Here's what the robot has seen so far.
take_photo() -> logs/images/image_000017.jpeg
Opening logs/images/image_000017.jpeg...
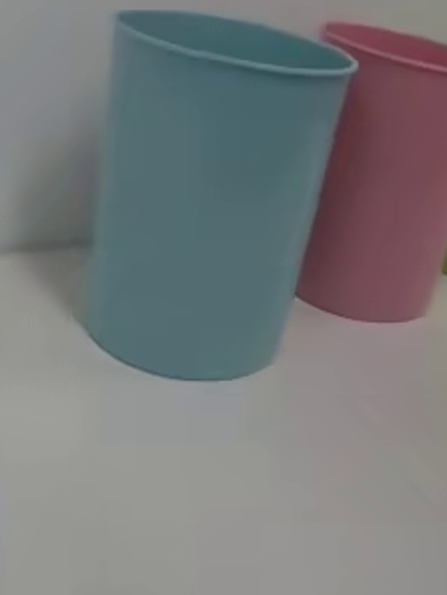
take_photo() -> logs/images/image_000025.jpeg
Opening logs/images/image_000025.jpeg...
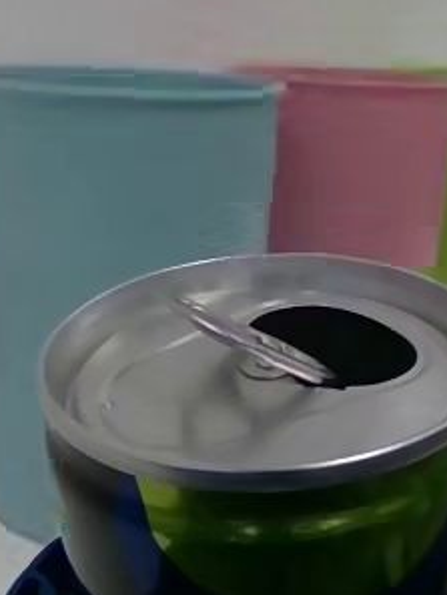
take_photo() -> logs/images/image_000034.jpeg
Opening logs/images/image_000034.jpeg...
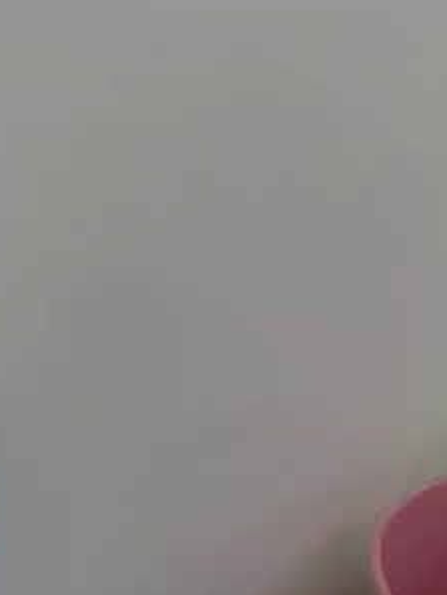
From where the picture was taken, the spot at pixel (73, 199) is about 26.2 cm away.
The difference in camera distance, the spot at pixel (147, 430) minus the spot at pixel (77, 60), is 5.9 cm.
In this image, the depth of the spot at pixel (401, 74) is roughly 33.8 cm.
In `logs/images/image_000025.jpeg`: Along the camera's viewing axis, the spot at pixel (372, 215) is 48.9 cm out.
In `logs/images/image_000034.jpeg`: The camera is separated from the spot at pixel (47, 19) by 24.0 cm.
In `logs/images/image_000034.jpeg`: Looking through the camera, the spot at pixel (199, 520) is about 33.9 cm away.
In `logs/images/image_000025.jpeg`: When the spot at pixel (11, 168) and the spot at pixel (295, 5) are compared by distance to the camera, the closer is the spot at pixel (11, 168).
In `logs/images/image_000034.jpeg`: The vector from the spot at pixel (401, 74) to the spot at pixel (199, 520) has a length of 21.1 cm.
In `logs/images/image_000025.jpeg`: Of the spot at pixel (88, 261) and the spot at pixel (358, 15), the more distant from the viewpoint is the spot at pixel (358, 15).
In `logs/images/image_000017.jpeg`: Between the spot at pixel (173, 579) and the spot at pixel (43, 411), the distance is 15.4 cm.
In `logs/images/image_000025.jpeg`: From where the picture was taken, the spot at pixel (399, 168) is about 48.3 cm away.
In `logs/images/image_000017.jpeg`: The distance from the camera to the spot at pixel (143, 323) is 54.1 cm.
